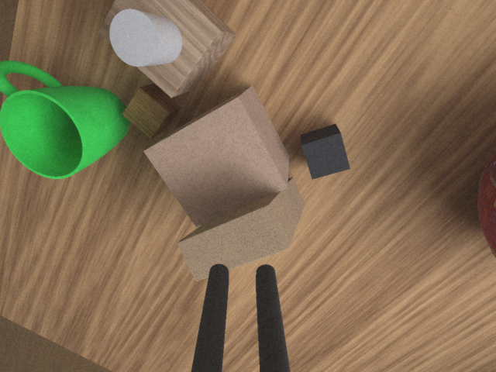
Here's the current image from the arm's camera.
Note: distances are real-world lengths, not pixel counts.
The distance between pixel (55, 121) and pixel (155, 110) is 10.4 cm.
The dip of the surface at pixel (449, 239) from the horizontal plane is 0 degrees.
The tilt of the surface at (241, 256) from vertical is 74 degrees.
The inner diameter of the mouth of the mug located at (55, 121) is 6.7 cm.
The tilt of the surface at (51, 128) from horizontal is 85 degrees.
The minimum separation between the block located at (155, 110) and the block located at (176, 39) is 2.5 cm.
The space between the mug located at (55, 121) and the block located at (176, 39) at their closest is 5.5 cm.
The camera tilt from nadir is 26 degrees.
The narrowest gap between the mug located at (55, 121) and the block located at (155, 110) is 0.7 cm.
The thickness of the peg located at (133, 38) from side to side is 3.0 cm.
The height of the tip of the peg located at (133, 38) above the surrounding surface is 3.9 cm.
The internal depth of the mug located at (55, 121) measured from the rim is 7.8 cm.
